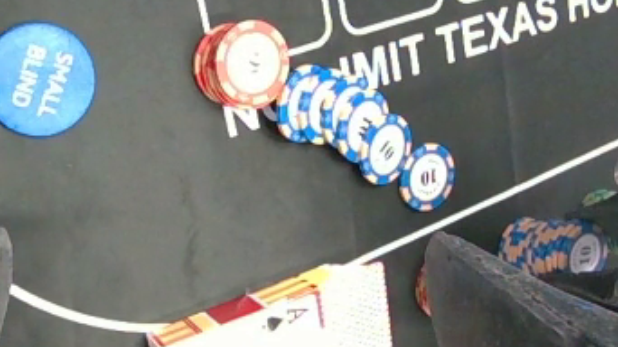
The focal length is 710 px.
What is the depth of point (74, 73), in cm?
31.2
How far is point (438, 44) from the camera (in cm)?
40.6
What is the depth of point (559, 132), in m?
0.464
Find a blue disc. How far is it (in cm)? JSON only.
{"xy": [40, 80], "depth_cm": 30.6}
